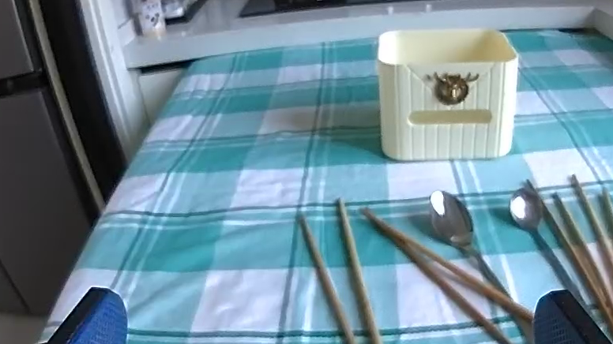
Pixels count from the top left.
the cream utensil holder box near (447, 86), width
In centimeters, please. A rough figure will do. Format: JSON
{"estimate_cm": 16}

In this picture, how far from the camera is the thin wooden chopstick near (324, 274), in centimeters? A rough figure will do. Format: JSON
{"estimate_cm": 44}

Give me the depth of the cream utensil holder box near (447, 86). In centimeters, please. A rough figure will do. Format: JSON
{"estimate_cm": 53}

